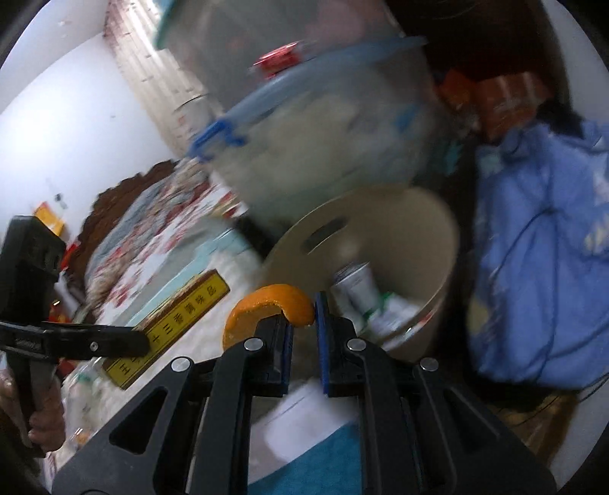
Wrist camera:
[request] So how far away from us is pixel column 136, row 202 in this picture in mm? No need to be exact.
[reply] 1831 millimeters
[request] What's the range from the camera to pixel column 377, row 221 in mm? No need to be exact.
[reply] 299 millimeters
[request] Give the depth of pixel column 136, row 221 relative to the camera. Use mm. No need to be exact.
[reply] 1696 millimeters
